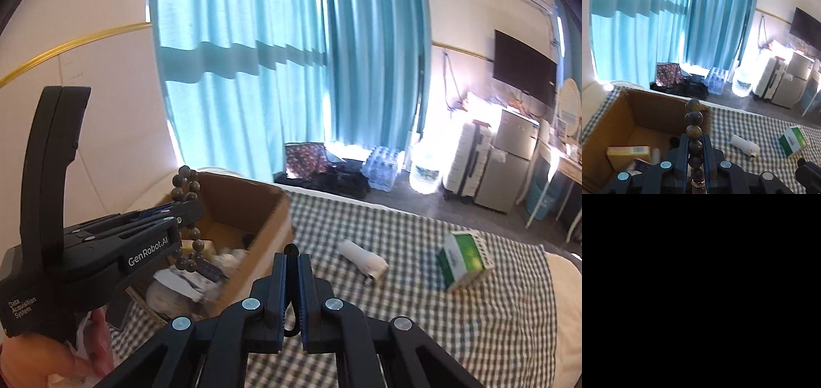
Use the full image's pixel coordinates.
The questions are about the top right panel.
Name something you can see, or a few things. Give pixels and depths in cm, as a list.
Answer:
- yellow packet (627, 151): 25.2 cm
- open cardboard box (627, 120): 32.6 cm

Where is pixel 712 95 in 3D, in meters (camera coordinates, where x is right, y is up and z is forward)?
(0.132, 0.022, 1.683)

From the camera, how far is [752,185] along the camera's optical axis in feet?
0.208

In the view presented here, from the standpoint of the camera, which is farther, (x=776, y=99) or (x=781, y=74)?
(x=776, y=99)

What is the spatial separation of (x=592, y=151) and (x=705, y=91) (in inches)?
57.11

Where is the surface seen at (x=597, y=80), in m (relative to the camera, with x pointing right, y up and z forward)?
(-0.482, 0.084, 0.514)

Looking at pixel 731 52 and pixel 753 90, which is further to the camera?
pixel 731 52

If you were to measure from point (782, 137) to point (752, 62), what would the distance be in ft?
5.373

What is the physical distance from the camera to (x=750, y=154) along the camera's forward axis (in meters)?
0.369

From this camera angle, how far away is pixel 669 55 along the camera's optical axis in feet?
5.546

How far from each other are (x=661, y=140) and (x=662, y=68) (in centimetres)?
128.5

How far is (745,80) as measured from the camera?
166.7cm

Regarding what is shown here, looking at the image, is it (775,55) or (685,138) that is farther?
(775,55)

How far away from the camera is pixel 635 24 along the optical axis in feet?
2.517

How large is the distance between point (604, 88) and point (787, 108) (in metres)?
2.112

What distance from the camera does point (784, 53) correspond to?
145.5 centimetres

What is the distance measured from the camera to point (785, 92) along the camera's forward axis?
5.280 feet

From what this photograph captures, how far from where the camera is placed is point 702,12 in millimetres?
1688
